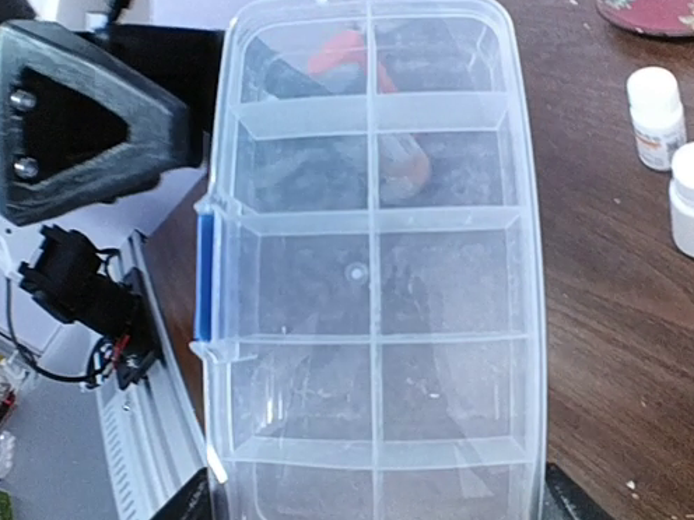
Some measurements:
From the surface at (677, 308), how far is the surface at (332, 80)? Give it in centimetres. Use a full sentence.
The direct distance between the surface at (677, 308) and the surface at (332, 80) works out to 21.0 centimetres.

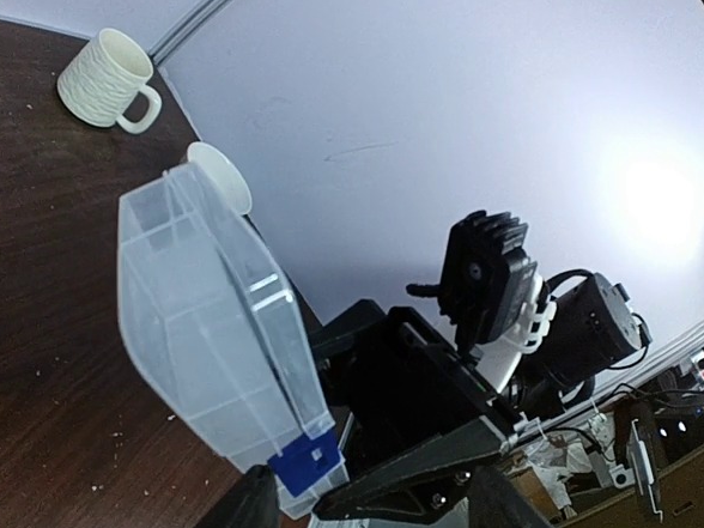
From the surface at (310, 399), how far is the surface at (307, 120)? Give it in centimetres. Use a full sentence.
The direct distance between the surface at (310, 399) and the surface at (307, 120) works out to 63.9 centimetres.

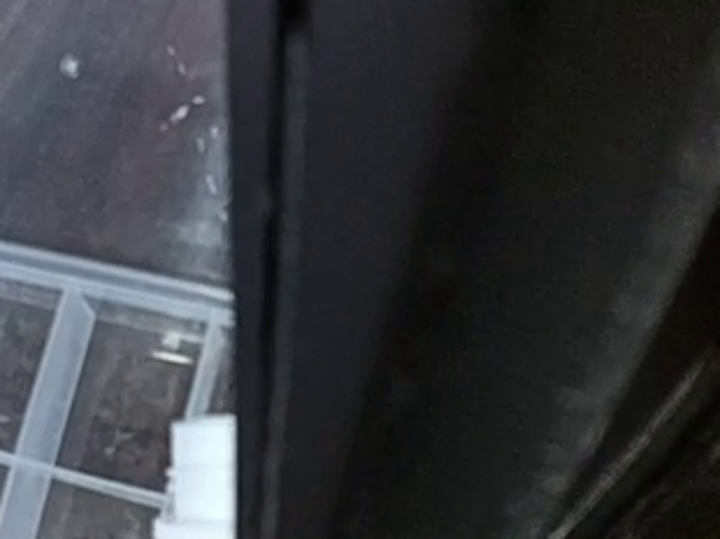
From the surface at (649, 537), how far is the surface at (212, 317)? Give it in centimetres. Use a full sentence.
The direct distance between the surface at (649, 537) and the surface at (212, 317) works out to 10.4 centimetres.

